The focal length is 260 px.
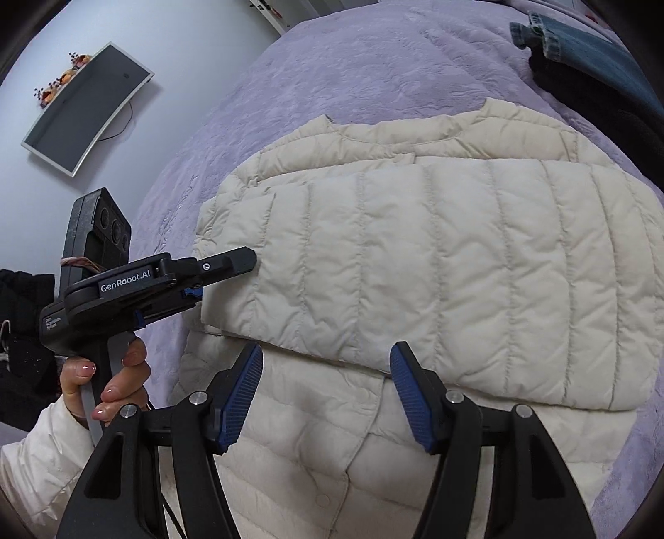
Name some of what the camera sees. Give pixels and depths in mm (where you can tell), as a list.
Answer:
- cream puffer jacket (455, 265): 120 mm
- purple bedspread (373, 74): 275 mm
- wall-mounted screen (85, 109)

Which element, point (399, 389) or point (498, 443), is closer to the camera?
point (498, 443)

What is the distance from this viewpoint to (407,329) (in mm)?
128

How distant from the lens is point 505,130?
0.127 metres

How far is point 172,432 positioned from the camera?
0.055 metres

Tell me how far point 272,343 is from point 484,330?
5.29 inches

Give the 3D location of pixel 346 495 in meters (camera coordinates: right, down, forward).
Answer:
(0.013, 0.135, 0.121)

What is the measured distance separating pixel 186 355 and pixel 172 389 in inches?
2.22

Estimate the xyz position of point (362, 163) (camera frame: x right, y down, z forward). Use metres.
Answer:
(0.029, -0.095, 0.184)

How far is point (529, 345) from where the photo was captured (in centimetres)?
9.4

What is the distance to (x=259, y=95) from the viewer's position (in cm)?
44.5

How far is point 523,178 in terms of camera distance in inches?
4.15

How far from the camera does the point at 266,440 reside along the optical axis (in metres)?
0.159

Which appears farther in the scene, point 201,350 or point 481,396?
point 201,350

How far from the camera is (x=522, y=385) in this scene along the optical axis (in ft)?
0.303

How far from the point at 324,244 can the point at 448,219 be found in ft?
0.255

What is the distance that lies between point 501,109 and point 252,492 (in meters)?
0.359

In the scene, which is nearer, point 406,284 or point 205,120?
point 406,284
